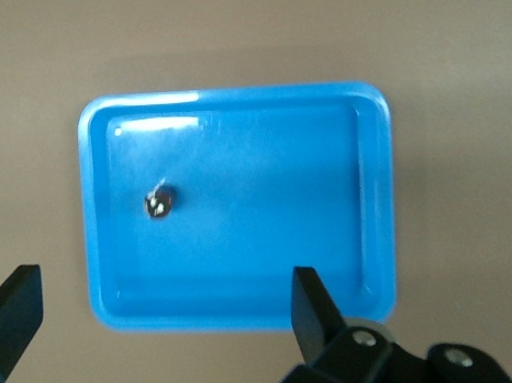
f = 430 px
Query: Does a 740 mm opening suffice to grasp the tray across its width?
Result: Yes.
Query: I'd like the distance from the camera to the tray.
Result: 481 mm.
